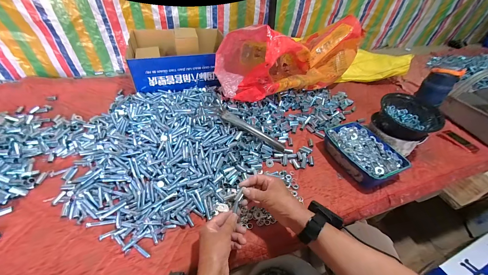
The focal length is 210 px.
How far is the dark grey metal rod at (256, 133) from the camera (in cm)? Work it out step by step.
Opposite edges: (221, 113), (285, 149)
Physical size ≈ 22.5 cm
Apparent size = √((285 − 221)² + (149 − 113)²) = 73 px
Depth = focal length × physical size ÷ apparent size = 210 × 22.5 ÷ 73 = 64.7 cm
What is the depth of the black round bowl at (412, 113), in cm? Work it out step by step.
Opposite edges: (381, 97), (442, 128)
Physical size ≈ 20.6 cm
Apparent size = √((442 − 381)² + (128 − 97)²) = 68 px
Depth = focal length × physical size ÷ apparent size = 210 × 20.6 ÷ 68 = 63.6 cm
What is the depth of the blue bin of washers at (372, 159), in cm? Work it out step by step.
Opposite edges: (328, 128), (392, 178)
Physical size ≈ 24.1 cm
Apparent size = √((392 − 328)² + (178 − 128)²) = 81 px
Depth = focal length × physical size ÷ apparent size = 210 × 24.1 ÷ 81 = 62.5 cm
